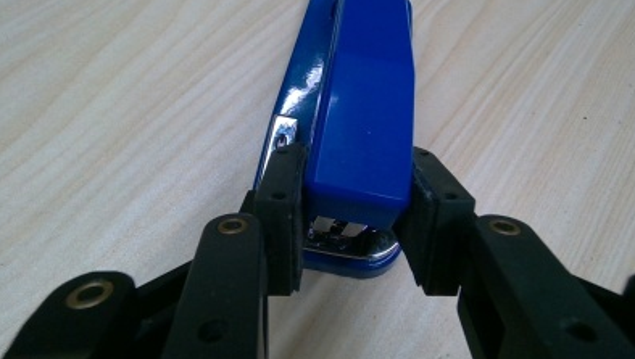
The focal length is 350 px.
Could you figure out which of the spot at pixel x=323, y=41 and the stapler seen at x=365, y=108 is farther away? the spot at pixel x=323, y=41
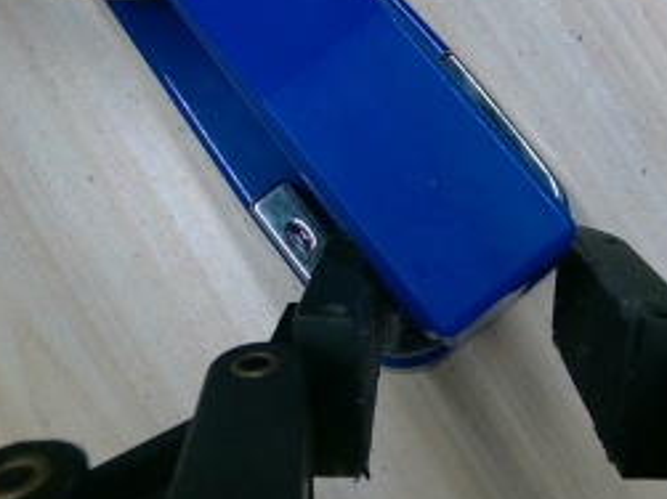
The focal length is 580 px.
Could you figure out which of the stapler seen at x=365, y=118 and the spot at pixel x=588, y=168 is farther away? the spot at pixel x=588, y=168
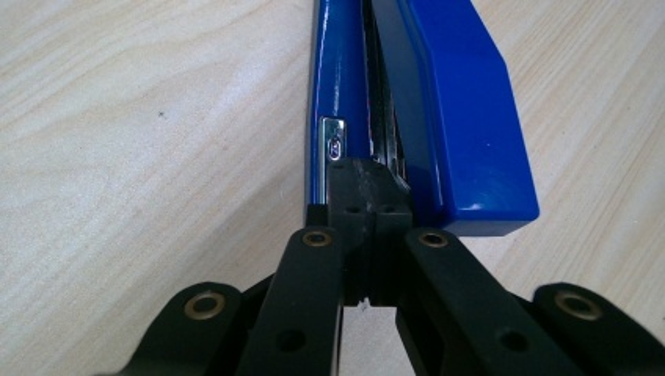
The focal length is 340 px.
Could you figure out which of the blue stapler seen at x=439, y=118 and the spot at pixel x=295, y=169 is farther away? the spot at pixel x=295, y=169
